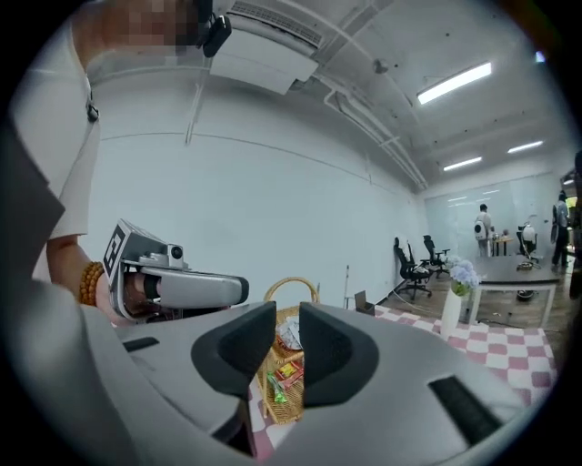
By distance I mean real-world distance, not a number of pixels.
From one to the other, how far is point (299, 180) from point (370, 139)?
2337 millimetres

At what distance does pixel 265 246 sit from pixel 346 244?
0.977m

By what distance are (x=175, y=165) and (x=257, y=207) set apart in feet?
2.418

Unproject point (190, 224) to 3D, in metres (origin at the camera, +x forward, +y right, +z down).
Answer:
(0.845, -0.697, -0.050)

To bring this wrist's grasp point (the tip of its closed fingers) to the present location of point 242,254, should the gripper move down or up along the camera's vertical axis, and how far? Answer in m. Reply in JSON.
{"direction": "down", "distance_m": 0.122}

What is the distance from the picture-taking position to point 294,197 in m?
1.267

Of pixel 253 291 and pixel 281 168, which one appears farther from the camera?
pixel 281 168

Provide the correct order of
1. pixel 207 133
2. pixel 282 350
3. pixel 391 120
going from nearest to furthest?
1. pixel 282 350
2. pixel 207 133
3. pixel 391 120

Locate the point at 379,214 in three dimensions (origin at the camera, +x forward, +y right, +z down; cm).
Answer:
(203.5, 151.6, -28.6)

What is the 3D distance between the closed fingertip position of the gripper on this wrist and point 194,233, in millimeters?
998

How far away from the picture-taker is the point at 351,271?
1549mm

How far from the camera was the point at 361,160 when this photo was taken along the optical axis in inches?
77.21

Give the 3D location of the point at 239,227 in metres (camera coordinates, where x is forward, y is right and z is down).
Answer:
(1.014, -0.379, -0.033)

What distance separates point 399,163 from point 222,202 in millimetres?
3306

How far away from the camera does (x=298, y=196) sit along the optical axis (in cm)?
129.3

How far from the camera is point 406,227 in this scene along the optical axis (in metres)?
2.671

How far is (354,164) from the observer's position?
1837mm

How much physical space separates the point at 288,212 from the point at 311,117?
1.441 metres

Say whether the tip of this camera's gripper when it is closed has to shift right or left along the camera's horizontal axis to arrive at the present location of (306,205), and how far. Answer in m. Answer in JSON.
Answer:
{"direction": "right", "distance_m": 0.174}

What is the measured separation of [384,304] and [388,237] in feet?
3.797

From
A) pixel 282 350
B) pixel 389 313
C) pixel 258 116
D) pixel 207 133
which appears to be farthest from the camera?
pixel 258 116

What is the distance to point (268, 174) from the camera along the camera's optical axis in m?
1.170

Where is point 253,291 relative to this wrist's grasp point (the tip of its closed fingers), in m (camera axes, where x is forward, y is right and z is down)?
(0.904, -0.276, 0.424)

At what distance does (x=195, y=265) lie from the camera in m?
0.835

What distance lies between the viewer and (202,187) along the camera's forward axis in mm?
900

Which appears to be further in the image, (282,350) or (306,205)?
(306,205)
